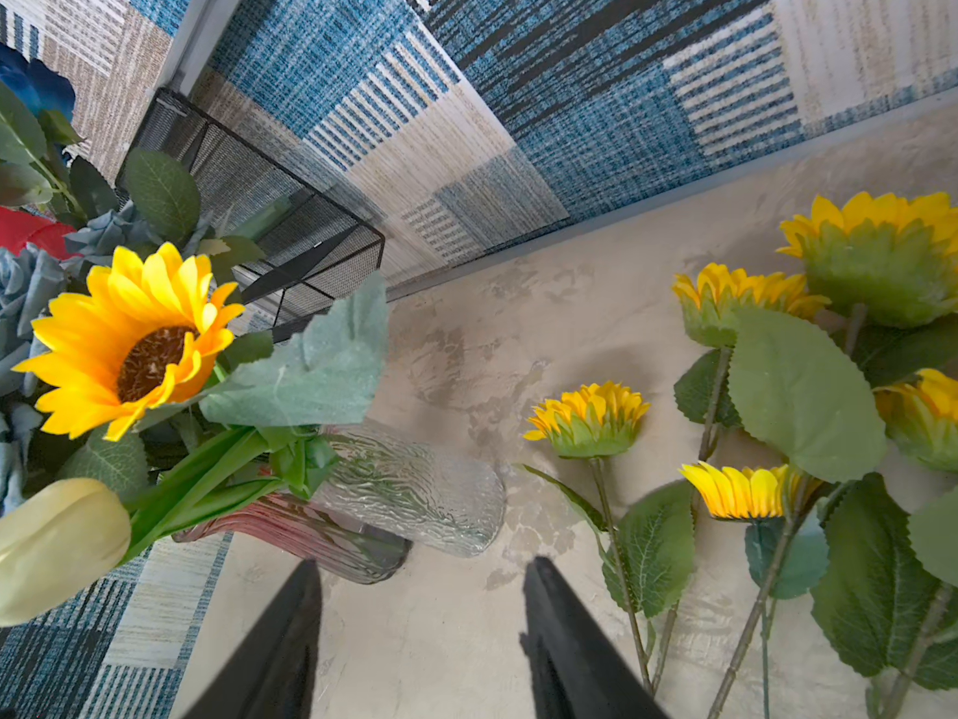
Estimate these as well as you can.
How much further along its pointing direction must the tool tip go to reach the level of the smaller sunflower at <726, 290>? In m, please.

Approximately 0.205 metres.

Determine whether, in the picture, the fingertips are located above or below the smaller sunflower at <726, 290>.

The fingertips appear below the smaller sunflower at <726, 290> in the picture.

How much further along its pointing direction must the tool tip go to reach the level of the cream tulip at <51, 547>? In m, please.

Approximately 0.030 metres.

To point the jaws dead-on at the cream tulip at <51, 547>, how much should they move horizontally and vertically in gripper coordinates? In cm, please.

It's 11.5 centimetres left and 2.5 centimetres down.

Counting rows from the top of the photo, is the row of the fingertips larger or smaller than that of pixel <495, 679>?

The row number is smaller for the fingertips.

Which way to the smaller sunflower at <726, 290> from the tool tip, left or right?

Hmm, right.

